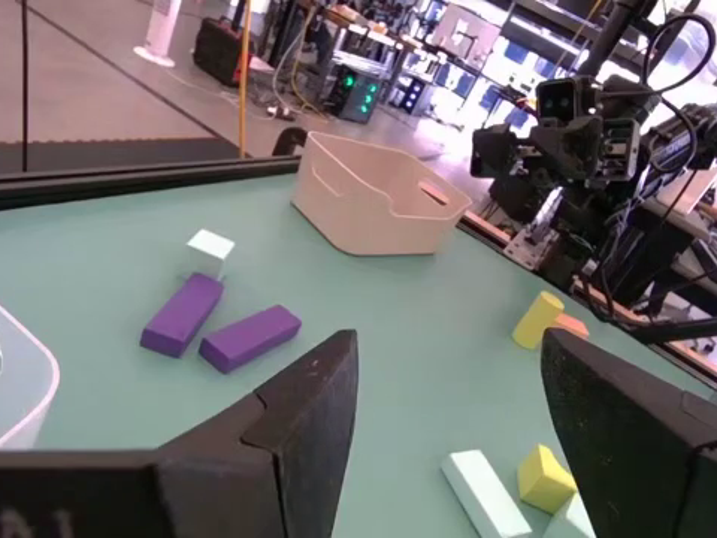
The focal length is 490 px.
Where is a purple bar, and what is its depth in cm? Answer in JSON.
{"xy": [169, 331], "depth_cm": 29.1}
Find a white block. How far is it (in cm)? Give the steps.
Position in the image: (492, 508)
Edge pixels: (464, 510), (502, 487)
Apparent size = √((502 − 464)² + (510 − 487)²) = 44 px
True size ≈ 2.8 cm
Depth = focal length × true size / apparent size = 490 × 2.8 / 44 = 31.2 cm
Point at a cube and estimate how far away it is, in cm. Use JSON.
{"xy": [548, 486], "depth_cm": 32.0}
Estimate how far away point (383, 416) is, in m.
0.33
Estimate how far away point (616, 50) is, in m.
1.12
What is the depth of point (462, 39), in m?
4.71
